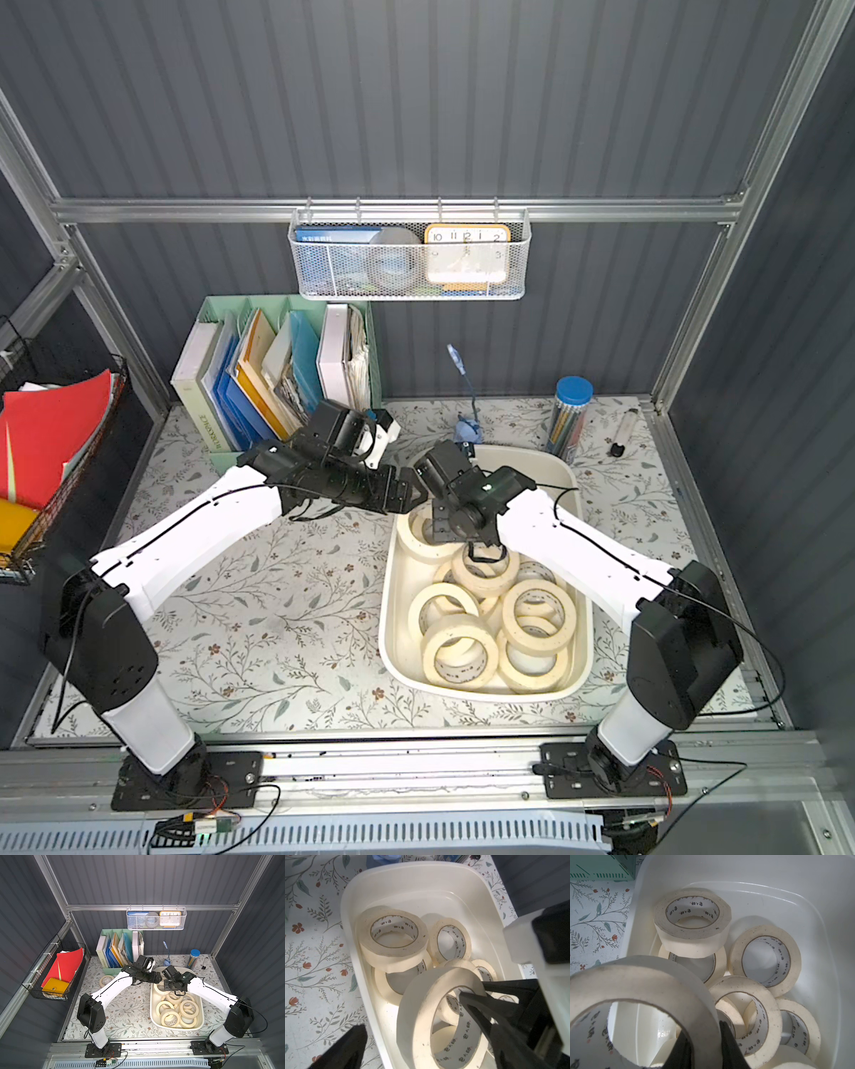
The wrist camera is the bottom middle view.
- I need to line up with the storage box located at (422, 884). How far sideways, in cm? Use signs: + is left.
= 1
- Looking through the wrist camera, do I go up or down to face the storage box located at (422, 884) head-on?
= up
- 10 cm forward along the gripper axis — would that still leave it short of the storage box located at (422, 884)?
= Yes.
